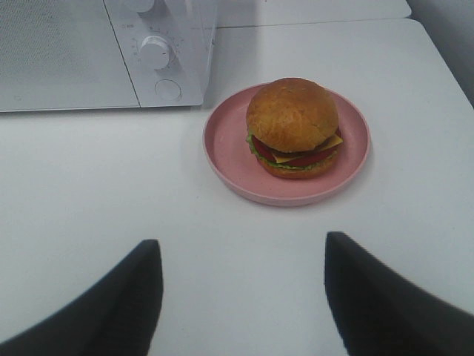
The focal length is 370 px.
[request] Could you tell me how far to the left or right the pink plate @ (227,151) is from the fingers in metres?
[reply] left by 0.006
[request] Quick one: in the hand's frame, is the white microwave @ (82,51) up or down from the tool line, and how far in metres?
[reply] up by 0.038
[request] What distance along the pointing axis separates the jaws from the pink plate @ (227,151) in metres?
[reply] 0.353
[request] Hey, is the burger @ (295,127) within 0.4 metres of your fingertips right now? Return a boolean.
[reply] true
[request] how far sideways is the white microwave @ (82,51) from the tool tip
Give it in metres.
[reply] left by 0.185
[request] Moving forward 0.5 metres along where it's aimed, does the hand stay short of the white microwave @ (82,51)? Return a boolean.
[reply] false
